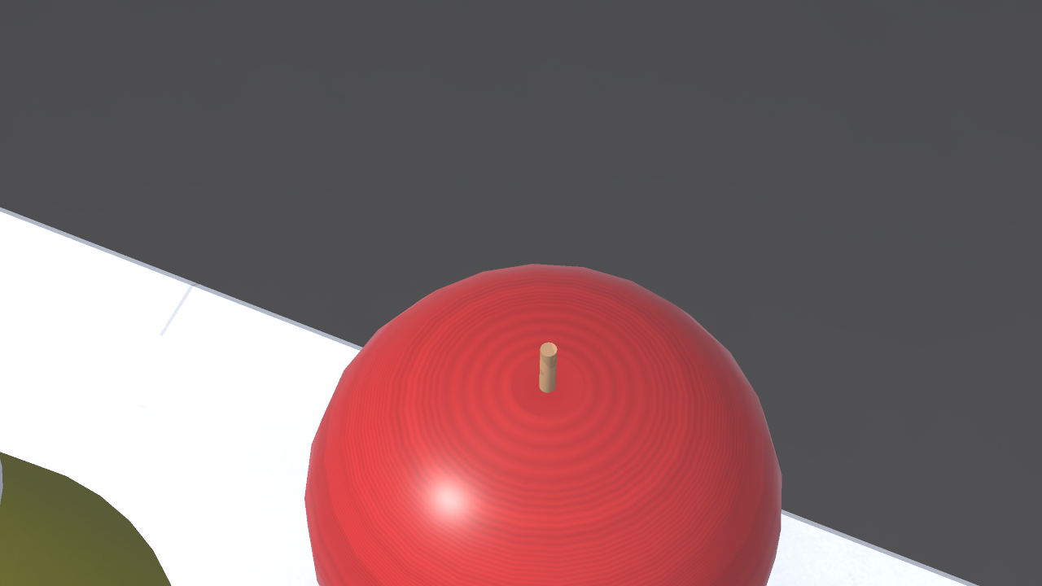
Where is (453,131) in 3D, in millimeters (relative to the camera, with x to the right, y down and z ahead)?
(-35, -84, 1396)

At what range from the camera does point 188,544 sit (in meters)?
0.470

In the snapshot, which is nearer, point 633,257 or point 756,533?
point 756,533

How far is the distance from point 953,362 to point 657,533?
938 mm

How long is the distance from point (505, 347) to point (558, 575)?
3.7cm

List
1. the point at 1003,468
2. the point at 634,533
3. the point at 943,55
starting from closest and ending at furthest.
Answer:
the point at 634,533, the point at 1003,468, the point at 943,55

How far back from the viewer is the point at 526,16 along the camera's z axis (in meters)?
1.439

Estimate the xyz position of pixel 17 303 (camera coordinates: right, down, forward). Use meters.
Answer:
(-0.094, 0.002, 0.498)

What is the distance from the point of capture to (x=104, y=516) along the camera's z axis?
1.046 feet

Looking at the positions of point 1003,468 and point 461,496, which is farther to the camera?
point 1003,468

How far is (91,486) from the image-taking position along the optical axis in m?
0.477

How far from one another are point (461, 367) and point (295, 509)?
7.7 centimetres

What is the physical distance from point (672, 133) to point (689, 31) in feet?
0.229

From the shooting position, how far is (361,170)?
4.531ft

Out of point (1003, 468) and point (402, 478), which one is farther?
point (1003, 468)

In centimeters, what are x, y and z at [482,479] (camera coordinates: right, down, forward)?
(-0.6, 2.8, 40.0)

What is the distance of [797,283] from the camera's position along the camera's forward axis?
1.344 metres

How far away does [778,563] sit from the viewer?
46.9 centimetres

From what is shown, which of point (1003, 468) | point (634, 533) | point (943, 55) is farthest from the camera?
point (943, 55)

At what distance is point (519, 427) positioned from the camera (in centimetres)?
40.2

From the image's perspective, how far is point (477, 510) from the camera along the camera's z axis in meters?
0.399

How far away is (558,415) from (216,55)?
104.3cm

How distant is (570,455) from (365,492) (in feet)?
0.107
